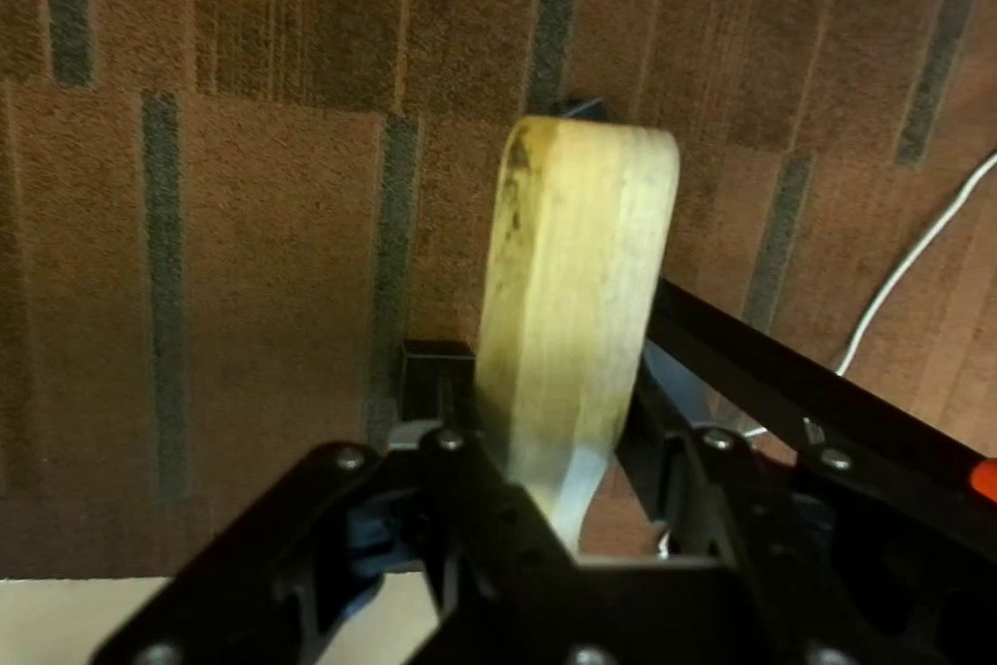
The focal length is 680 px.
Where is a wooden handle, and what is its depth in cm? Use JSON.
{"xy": [586, 172], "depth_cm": 12.8}
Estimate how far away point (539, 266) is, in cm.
13.4
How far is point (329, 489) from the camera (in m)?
0.11
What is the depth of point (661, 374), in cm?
101.2
